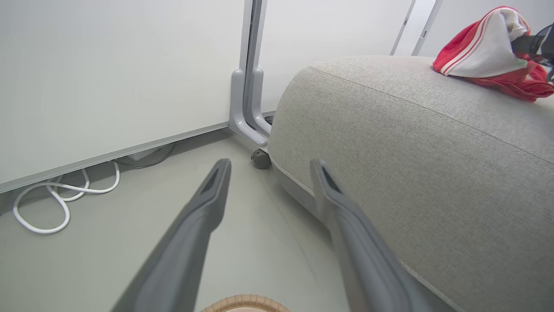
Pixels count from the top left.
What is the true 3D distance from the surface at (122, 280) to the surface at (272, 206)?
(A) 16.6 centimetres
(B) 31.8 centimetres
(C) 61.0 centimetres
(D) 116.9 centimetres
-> B
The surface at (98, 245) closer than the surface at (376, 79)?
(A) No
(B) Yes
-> A
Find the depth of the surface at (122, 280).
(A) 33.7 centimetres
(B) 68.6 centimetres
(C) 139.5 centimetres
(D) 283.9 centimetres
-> A
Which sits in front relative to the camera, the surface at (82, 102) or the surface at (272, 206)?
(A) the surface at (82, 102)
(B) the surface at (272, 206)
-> A
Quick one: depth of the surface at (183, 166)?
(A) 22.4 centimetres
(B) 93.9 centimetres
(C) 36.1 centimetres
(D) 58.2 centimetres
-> D
